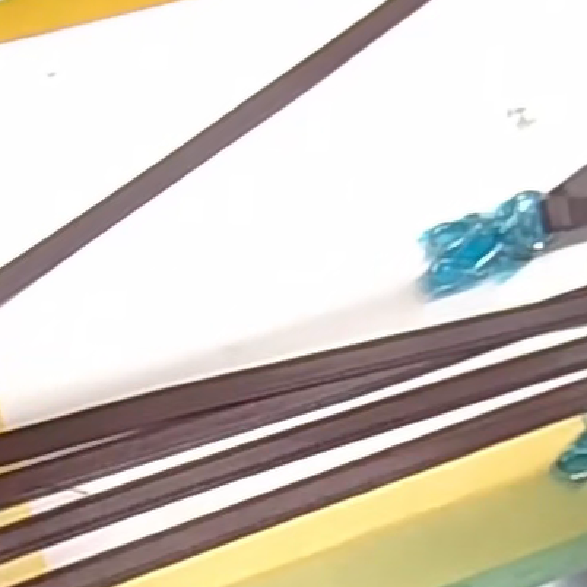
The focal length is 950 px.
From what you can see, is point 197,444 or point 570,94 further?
point 570,94

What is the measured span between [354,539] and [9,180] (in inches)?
7.91

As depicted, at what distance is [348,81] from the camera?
16.10 inches

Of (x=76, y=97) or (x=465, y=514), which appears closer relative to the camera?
(x=465, y=514)

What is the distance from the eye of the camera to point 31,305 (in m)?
0.380

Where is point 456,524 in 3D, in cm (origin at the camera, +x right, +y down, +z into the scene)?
(6.0, 8.5, 36.9)

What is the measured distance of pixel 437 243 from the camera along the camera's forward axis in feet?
1.290

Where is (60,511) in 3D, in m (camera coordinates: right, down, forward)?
(-0.088, 0.081, 0.360)

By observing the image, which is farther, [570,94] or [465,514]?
[570,94]

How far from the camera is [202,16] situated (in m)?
0.417

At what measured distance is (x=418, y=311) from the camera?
0.388 m

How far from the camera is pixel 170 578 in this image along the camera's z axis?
1.198 feet

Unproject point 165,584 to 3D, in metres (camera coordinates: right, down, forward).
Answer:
(-0.048, 0.108, 0.364)

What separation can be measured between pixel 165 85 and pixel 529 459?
0.213 meters

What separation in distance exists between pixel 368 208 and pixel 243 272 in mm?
59

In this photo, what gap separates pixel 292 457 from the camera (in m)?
0.374

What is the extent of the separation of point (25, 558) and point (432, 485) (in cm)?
15.5

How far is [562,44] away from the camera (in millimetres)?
421

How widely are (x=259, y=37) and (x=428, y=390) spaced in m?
0.168

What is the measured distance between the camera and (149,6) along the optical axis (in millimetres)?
417

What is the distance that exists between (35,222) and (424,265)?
0.162m
